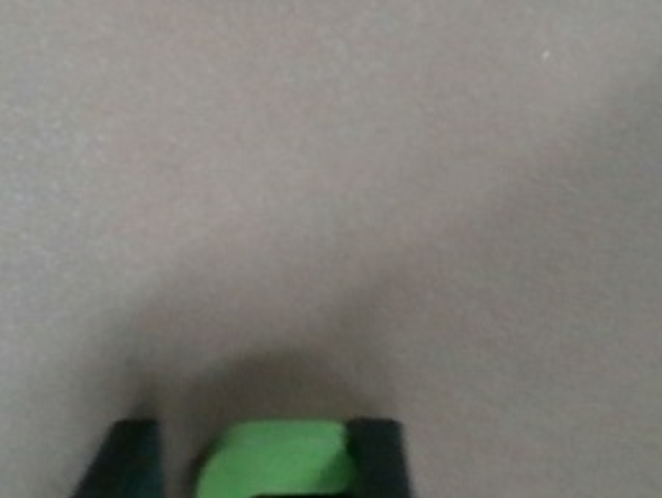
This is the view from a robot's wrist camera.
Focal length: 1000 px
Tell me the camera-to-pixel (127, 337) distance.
Around 157 millimeters.
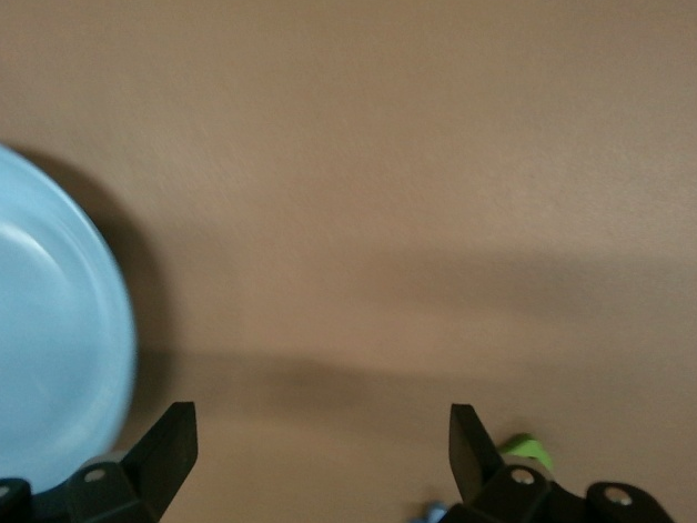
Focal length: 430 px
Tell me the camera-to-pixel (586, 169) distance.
Around 223 millimeters.
